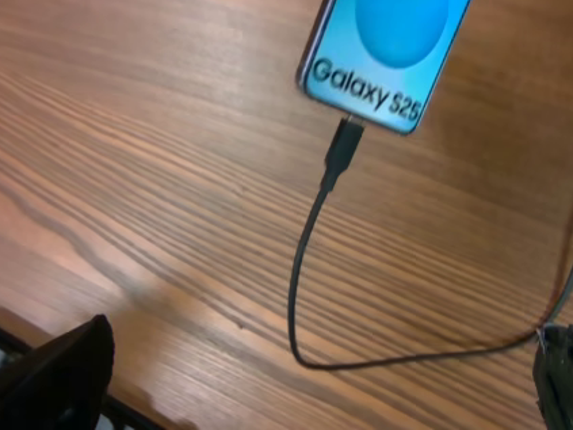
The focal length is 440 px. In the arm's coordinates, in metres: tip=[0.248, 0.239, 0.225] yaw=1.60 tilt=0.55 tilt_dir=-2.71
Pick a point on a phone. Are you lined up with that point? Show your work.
Phone: at (390, 15)
Going straight down, the gripper lands at: (401, 255)
Error right in the picture ≈ 0.007 m, after correcting for the viewing angle (in raw pixels, the point is left of the landing spot)
Error up in the picture ≈ 0.110 m
Picture right, in the arm's axes = (cos(yaw), sin(yaw)) = (cos(1.60), sin(1.60)) = (-0.029, 1.000)
Picture up, in the arm's axes = (-sin(yaw), cos(yaw)) = (-1.000, -0.029)
Move = error right * picture right + error up * picture up = 0.007 * (-0.029, 1.000) + 0.110 * (-1.000, -0.029) = (-0.110, 0.004) m
Target = tip + move = (0.248, 0.239) + (-0.110, 0.004) = (0.138, 0.243) m
Length of the move = sqrt((-0.110)^2 + 0.004^2) = 0.110 m
Lined up (within 0.02 m)? 0.110 >= 0.02, so no
